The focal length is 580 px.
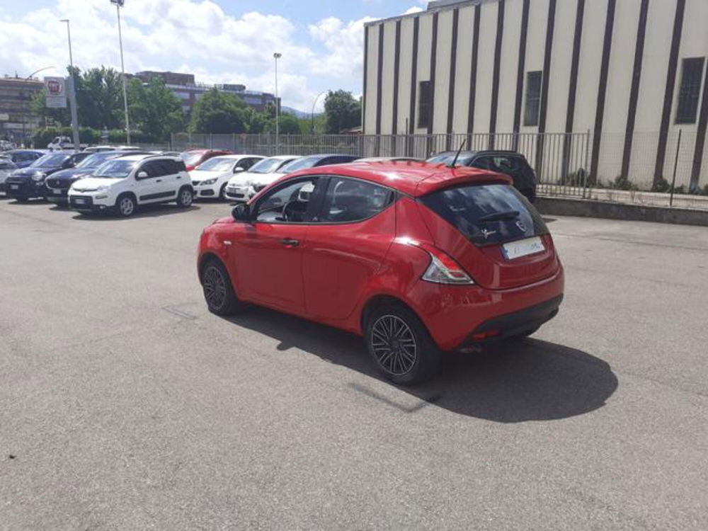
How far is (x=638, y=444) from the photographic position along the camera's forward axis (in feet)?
11.6

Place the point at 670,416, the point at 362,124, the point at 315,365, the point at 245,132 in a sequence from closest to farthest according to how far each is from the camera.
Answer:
the point at 670,416, the point at 315,365, the point at 362,124, the point at 245,132

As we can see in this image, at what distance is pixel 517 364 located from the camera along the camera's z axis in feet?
15.9

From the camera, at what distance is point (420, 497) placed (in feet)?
9.99

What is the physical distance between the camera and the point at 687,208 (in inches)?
536

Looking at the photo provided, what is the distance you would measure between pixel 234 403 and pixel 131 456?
0.86 metres

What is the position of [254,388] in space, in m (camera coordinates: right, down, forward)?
(-0.76, 0.94, 4.42)

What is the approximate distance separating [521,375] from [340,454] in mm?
1852

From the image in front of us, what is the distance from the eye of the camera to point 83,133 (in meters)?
65.7

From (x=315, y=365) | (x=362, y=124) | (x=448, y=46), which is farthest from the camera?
(x=362, y=124)

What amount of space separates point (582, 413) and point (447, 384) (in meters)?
1.00

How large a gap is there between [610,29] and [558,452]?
20.3 m

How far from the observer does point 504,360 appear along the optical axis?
4.97 metres

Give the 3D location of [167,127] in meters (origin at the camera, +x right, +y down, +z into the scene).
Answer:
(-22.70, -16.76, 70.19)

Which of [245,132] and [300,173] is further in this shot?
[245,132]

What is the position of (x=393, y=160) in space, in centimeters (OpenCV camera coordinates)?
(40, -106, 583)

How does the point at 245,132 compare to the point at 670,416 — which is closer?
the point at 670,416

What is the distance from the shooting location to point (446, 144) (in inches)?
839

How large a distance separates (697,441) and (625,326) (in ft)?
7.90

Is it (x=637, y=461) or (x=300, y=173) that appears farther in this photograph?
(x=300, y=173)

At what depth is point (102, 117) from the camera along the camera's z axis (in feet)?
256

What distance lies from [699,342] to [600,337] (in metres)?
0.87

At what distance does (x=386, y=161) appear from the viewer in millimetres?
5316
